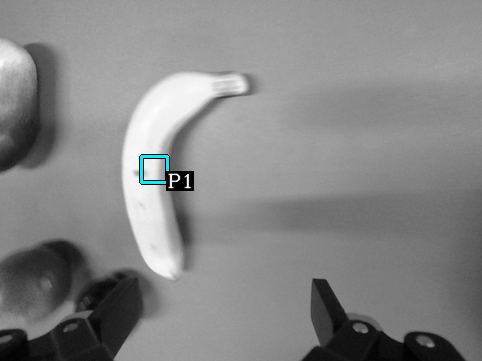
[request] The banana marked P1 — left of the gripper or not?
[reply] Yes.
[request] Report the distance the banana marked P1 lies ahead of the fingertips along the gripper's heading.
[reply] Approximately 77 mm.
